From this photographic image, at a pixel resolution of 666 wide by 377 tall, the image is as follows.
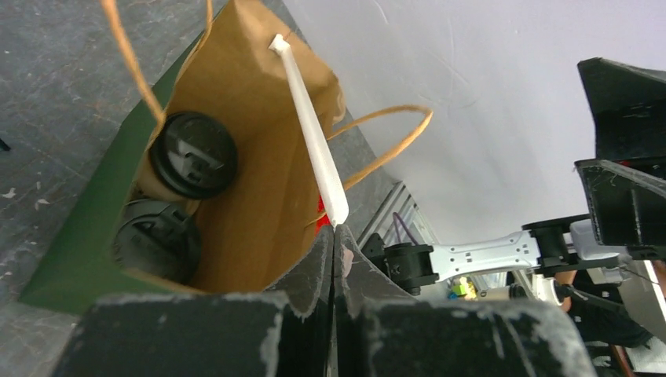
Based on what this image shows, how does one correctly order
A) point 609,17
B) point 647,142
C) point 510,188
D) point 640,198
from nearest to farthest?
point 640,198 → point 647,142 → point 609,17 → point 510,188

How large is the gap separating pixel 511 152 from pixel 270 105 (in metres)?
0.586

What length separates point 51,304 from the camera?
29.8 cm

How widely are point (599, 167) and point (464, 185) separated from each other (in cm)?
62.1

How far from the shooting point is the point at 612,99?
26.8cm

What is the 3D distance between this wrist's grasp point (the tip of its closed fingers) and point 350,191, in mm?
571

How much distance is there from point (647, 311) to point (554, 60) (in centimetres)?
78.7

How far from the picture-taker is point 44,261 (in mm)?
309

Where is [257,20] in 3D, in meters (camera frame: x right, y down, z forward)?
(-0.065, -0.136, 0.272)

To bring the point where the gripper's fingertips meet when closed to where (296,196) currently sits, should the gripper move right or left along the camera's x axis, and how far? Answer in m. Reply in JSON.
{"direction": "left", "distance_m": 0.032}

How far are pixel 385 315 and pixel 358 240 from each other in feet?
2.185

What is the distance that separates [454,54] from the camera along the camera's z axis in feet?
2.230

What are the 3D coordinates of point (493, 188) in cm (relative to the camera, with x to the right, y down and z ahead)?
(36.1, -0.2, 78.7)

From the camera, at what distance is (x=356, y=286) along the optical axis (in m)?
0.081

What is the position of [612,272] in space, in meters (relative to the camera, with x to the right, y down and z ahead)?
(0.737, 0.221, 0.902)

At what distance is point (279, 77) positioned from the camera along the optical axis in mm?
311

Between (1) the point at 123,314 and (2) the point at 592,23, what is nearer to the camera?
(1) the point at 123,314

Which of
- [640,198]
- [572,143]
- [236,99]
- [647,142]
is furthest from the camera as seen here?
[572,143]

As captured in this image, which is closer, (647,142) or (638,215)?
(638,215)

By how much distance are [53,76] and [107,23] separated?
11.1cm

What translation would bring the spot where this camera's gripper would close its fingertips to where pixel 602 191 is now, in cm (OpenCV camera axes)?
(17.8, -1.8, 7.5)

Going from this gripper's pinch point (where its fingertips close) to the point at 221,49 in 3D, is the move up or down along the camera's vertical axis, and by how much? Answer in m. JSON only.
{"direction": "up", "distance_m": 0.139}

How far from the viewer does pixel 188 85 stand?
1.060ft

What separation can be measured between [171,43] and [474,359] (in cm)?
58.7

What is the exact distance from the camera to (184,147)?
325 millimetres

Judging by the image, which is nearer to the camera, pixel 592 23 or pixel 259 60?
pixel 259 60

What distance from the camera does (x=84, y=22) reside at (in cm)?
42.1
